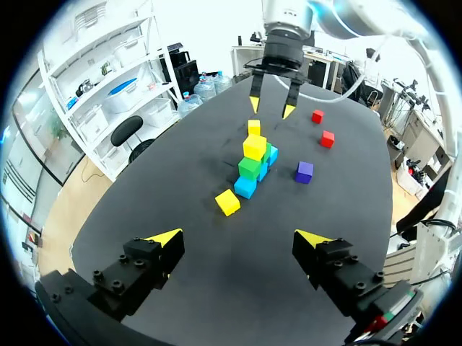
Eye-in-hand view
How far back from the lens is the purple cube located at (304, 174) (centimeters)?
around 27.2cm
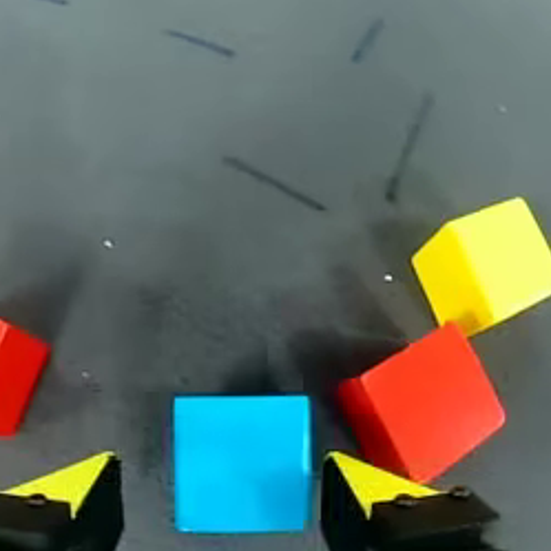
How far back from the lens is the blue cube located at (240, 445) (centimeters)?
around 9.6cm
